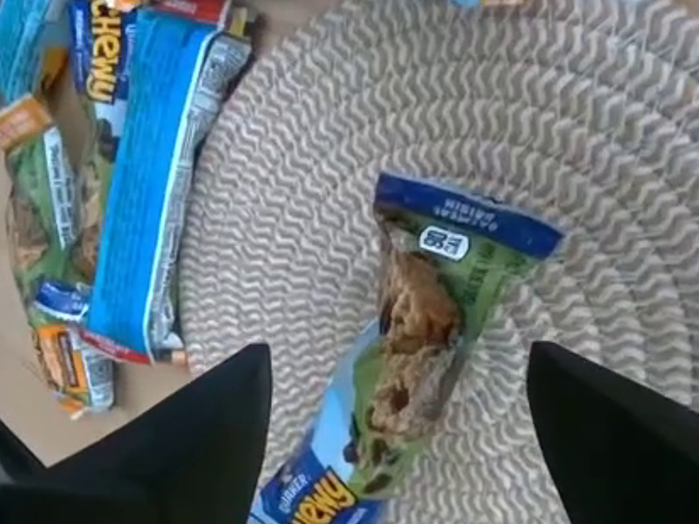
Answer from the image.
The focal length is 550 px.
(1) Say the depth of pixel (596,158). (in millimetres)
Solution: Roughly 123 mm.
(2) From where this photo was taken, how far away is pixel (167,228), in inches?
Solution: Roughly 7.3 in.
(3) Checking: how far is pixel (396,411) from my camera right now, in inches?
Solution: Roughly 5.2 in.
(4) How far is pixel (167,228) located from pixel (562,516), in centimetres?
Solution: Roughly 14.7 cm.
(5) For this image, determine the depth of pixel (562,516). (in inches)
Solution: Roughly 5.5 in.
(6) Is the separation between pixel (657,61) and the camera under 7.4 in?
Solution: Yes.
